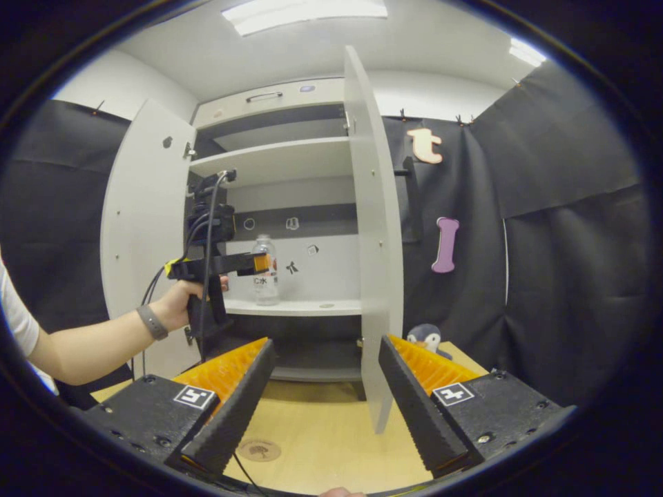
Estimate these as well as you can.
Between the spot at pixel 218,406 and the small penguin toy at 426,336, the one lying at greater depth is the small penguin toy at 426,336.
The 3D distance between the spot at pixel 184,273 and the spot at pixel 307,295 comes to 21.5 in.
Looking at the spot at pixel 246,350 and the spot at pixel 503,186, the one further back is the spot at pixel 503,186.
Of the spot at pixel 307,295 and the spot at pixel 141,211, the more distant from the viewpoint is the spot at pixel 307,295.
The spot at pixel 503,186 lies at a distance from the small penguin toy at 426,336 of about 37.4 in.
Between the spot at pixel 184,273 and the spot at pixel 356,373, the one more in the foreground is the spot at pixel 184,273.
